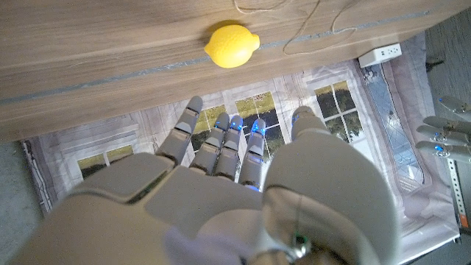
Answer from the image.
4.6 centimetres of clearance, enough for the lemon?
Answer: No
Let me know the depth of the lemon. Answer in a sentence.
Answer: The depth is 25.2 centimetres.
